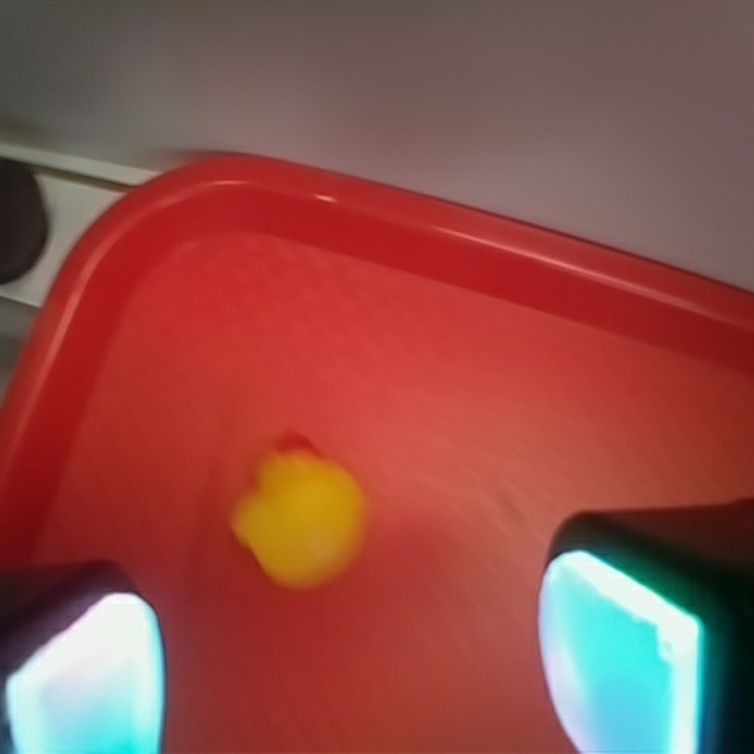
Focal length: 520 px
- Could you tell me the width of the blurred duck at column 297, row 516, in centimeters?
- Around 3.3 centimeters, I'd say.
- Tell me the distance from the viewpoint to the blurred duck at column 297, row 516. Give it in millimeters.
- The blurred duck at column 297, row 516 sits about 129 millimeters away.
